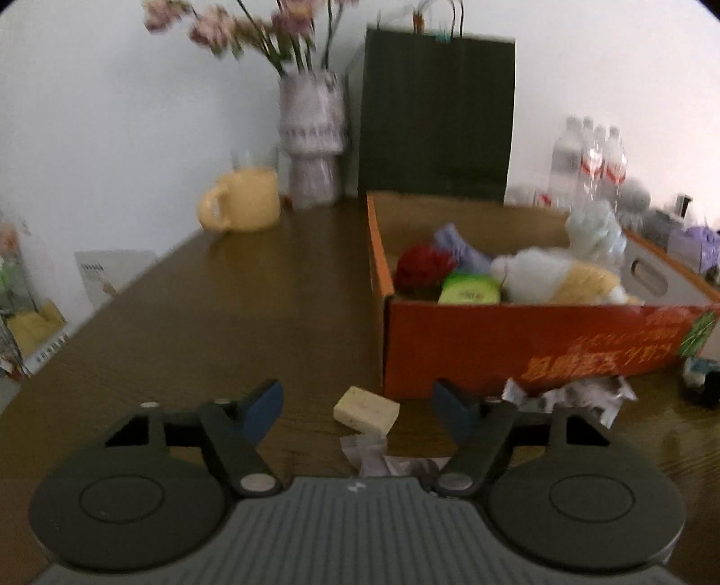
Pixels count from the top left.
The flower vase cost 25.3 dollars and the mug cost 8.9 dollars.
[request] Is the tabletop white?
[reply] No, it's dark brown.
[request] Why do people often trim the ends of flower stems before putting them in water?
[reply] So they can take up water better
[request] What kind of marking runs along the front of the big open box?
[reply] Gold-coloured lettering
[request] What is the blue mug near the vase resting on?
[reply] The mug is yellow, and it's on the table.
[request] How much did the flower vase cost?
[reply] 25.3 dollars
[request] Estimate how far the dark paper bag @ (437, 117) lies from the pale yellow block @ (367, 408) in the physical scene.
[reply] About 0.484 m
[request] how far is point (134, 312) from the plush toy @ (554, 275) in real life
[reply] About 0.373 m
